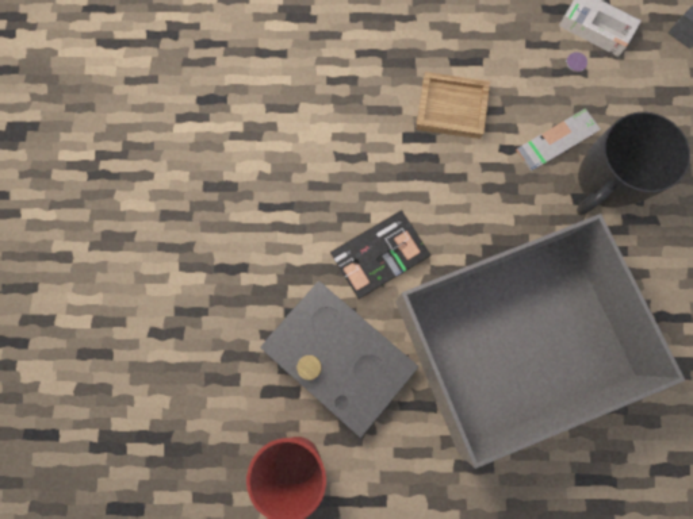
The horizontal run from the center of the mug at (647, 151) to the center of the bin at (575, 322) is 21.4 centimetres.
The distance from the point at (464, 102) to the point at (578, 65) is 14.4 centimetres.
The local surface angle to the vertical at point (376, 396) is 90°.
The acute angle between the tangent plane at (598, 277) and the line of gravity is 0°.
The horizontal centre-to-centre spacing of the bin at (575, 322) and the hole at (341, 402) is 19.5 centimetres.
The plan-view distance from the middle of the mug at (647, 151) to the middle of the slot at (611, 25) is 17.9 centimetres.
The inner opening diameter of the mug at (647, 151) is 8.1 centimetres.
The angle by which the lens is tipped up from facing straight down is 11°.
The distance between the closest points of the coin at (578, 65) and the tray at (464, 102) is 9.9 centimetres.
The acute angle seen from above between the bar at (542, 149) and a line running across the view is 31°.
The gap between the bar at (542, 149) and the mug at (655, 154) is 1.6 centimetres.
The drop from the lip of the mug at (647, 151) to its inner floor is 7.5 centimetres.
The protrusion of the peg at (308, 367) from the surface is 1.1 centimetres.
